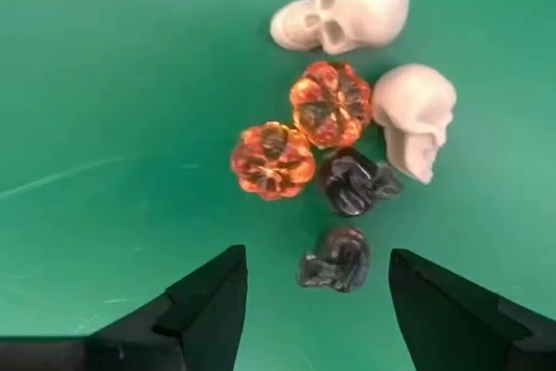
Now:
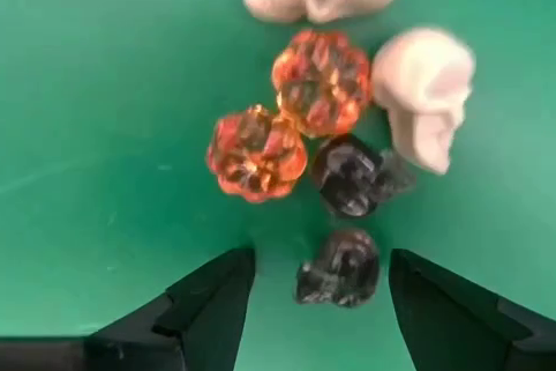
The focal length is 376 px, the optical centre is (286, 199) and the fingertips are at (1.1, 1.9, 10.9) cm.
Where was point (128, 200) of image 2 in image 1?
[158, 193]
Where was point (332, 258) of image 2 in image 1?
[331, 249]
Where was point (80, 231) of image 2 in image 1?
[113, 218]
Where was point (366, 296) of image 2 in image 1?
[360, 282]
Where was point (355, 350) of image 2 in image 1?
[349, 330]
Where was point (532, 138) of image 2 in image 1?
[505, 156]
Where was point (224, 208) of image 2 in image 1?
[240, 203]
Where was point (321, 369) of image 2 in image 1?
[318, 346]
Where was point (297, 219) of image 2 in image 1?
[302, 214]
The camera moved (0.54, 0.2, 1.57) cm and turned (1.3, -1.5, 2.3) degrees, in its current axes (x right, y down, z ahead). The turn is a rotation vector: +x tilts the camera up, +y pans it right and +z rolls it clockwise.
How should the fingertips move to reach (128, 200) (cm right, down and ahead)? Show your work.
Same point in image 1: (158, 193)
Lens distortion: small
Corrected for the turn = (158, 193) rotated by (-1.3, 1.5, -2.3) degrees = (169, 206)
Parallax in x = 169 - 128 = 41 px
Pixels from centre = 169 - 286 = -117 px
Depth = (focal length · move right - pixels from centre · move ahead) / parallax = (376 · 0.54 - (-117) · 1.57) / 41 = (203.04 - (-183.69)) / 41 = 386.73 / 41 = 9.4 cm
Right of the camera = (x - centre x) · depth / focal length = (128 - 286) · 9.4 / 376 = -4.0 cm
Down from the camera = (y - centre y) · depth / focal length = (200 - 199) · 9.4 / 376 = 0.0 cm
From the fingertips = (right, down, depth) - fingertips = (-4.0, 0.0, 9.4) - (1.1, 1.9, 10.9) = (-5.1, -1.9, -1.5) cm
Between the fingers? no
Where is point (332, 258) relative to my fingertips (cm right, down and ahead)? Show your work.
Same point in image 1: (331, 249)
Lens distortion: small
Corrected for the turn = (331, 249) rotated by (-1.3, 1.5, -2.3) degrees = (343, 256)
Parallax in x = 343 - 332 = 11 px
Pixels from centre = 343 - 286 = 57 px
Depth = (focal length · move right - pixels from centre · move ahead) / parallax = (376 · 0.54 - 57 · 1.57) / 11 = (203.04 - 89.49) / 11 = 113.55 / 11 = 10.3 cm
Right of the camera = (x - centre x) · depth / focal length = (332 - 286) · 10.3 / 376 = 1.3 cm
Down from the camera = (y - centre y) · depth / focal length = (258 - 199) · 10.3 / 376 = 1.6 cm
From the fingertips = (right, down, depth) - fingertips = (1.3, 1.6, 10.3) - (1.1, 1.9, 10.9) = (0.2, -0.3, -0.6) cm
Between the fingers? yes
